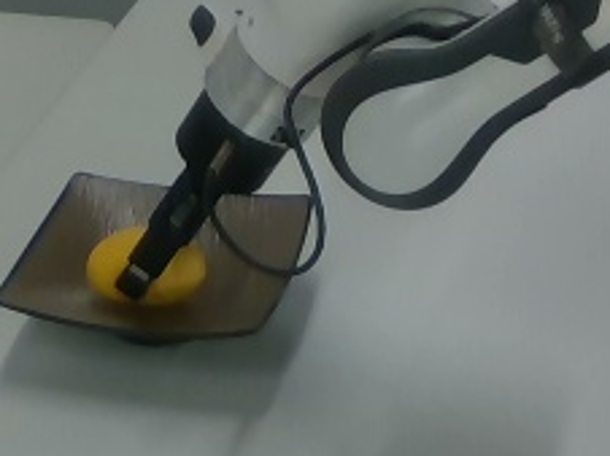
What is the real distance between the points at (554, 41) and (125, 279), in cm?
39.6
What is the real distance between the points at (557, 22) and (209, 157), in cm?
28.8
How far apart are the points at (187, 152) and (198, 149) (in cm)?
1.0
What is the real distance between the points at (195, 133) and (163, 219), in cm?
6.4
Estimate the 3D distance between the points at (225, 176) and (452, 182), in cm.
20.0
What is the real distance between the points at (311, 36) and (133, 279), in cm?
24.6
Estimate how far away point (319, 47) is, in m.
1.074
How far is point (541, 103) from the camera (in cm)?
96.4
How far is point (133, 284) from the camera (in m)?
1.235
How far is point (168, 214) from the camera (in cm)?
116.1
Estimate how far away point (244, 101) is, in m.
1.113
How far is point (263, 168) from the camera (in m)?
1.160
